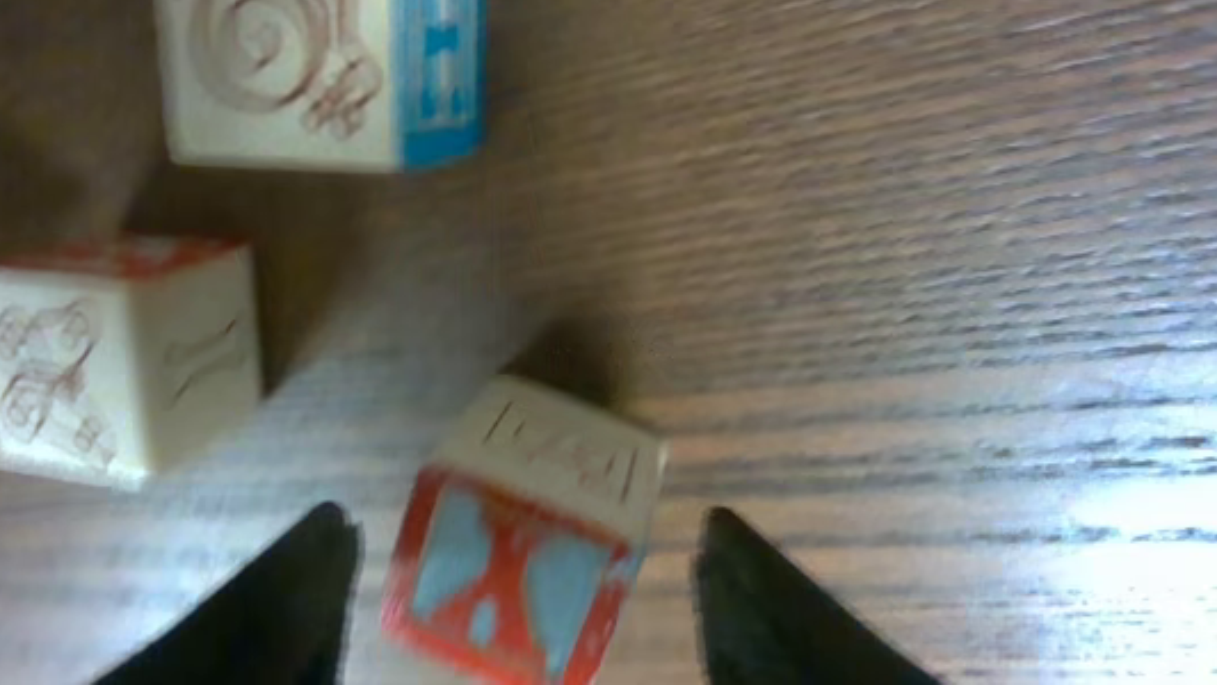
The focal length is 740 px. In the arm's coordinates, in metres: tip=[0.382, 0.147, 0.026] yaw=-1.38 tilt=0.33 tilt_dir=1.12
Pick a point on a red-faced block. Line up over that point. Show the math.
Red-faced block: at (517, 549)
Where the gripper would land: (526, 529)
Error right in the image ≈ -0.002 m
Error up in the image ≈ -0.003 m
Image right, in the arm's axes = (cos(yaw), sin(yaw)) = (cos(-1.38), sin(-1.38)) = (0.190, -0.982)
Image up, in the arm's axes = (-sin(yaw), cos(yaw)) = (0.982, 0.190)
Move = error right * image right + error up * image up = -0.002 * (0.190, -0.982) + (-0.003) * (0.982, 0.190) = (-0.003, 0.001) m
Target = tip + move = (0.382, 0.147) + (-0.003, 0.001) = (0.379, 0.148) m
Length of the move = sqrt((-0.003)^2 + 0.001^2) = 0.003 m
Lined up before the move (within 0.02 m)? 0.003 < 0.02, so yes
